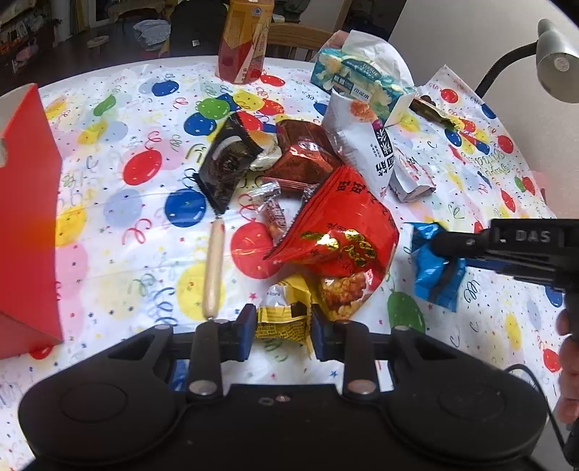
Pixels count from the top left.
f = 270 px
distance from camera to the sausage stick at pixel (212, 272)? (in cm) Return JSON. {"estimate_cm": 19}
Need depth of the brown foil pack at pixel (304, 159) from the camera. (in cm) Return JSON. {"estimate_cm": 23}
ok so the white bag at pixel (362, 145) and the blue packet at pixel (434, 268), which one is further away from the camera in this shot
Return JSON. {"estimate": "white bag"}
What is the true 3D distance from the sausage stick at pixel (212, 272) to the white bag at pixel (362, 145)? (in cm) Return JSON. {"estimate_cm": 18}
Which is closest to the camera between the big red bag at pixel (340, 232) and the black wrapper at pixel (228, 163)? Return JSON. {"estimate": "big red bag"}
